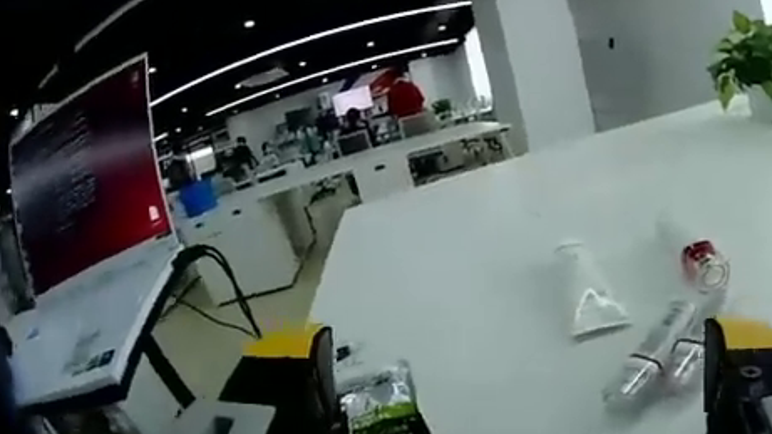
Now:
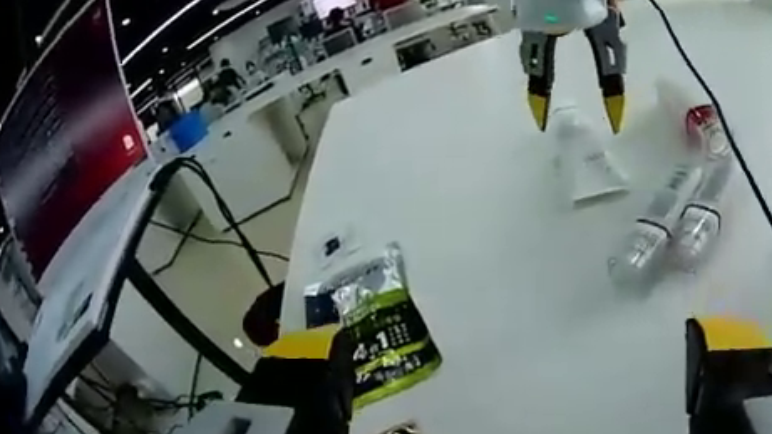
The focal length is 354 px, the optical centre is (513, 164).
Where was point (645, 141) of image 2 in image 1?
[643, 278]
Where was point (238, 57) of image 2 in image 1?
[254, 137]
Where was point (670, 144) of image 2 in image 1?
[667, 281]
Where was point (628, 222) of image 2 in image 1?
[623, 356]
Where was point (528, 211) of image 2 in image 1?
[531, 343]
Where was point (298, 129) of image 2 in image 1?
[306, 221]
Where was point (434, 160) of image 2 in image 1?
[444, 285]
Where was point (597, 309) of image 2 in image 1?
[590, 431]
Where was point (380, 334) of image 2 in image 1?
out of view
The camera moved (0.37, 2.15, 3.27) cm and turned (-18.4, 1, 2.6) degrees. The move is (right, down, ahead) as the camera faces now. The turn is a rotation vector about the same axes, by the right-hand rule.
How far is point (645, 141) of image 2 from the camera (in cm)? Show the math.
Same point in image 1: (643, 278)
Lens distortion: too large to triangulate
Depth by eye ≈ 35.7 cm
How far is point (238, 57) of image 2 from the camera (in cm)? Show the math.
Same point in image 1: (254, 137)
Lens distortion: too large to triangulate
Depth by eye ≈ 414.4 cm
